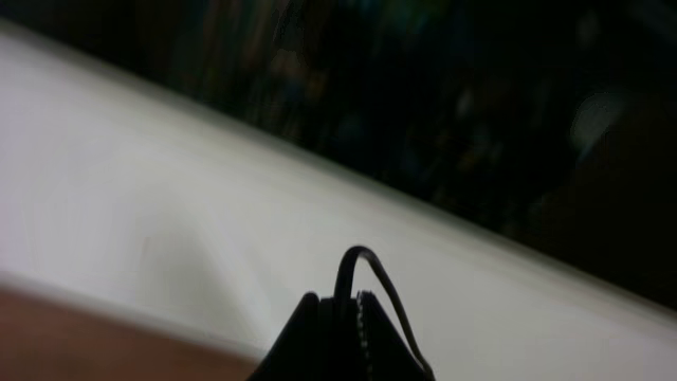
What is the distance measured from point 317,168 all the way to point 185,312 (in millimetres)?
346

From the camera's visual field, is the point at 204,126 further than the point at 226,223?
No

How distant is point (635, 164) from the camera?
1.509 metres

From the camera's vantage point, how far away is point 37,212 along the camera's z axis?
48.6cm

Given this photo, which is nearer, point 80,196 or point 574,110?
point 80,196

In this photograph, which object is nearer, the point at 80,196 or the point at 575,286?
the point at 80,196

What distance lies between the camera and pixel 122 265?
1.743 ft

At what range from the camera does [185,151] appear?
44.6 centimetres

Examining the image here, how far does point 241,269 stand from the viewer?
0.535 m

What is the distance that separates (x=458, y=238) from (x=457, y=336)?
0.203 metres

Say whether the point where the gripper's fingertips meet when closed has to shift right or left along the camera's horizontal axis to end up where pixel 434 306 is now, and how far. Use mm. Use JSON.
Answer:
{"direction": "right", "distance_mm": 156}

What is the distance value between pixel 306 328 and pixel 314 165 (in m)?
0.412

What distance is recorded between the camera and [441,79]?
145.0 centimetres

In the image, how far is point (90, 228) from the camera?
500mm

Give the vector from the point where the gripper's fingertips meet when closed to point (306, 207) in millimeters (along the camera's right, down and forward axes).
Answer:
(-48, -10, 388)

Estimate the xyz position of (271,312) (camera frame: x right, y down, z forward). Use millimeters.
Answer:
(-118, 205, 579)

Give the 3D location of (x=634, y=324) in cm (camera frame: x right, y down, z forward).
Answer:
(51.4, 23.4, 59.6)

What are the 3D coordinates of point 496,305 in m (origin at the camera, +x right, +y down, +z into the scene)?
(0.259, 0.191, 0.570)

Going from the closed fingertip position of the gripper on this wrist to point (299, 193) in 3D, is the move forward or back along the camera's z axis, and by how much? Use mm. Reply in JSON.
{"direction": "forward", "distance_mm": 379}

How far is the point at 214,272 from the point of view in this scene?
53.8 centimetres

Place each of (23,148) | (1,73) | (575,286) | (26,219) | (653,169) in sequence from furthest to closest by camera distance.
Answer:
1. (653,169)
2. (575,286)
3. (26,219)
4. (23,148)
5. (1,73)

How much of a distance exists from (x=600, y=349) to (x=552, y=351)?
0.086 metres

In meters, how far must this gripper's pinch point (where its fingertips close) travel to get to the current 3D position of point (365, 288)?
0.477

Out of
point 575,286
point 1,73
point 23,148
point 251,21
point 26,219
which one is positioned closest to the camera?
point 1,73

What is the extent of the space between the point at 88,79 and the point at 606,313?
2.813ft

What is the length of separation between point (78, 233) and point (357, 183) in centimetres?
41.8

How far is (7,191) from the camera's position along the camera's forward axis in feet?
1.540
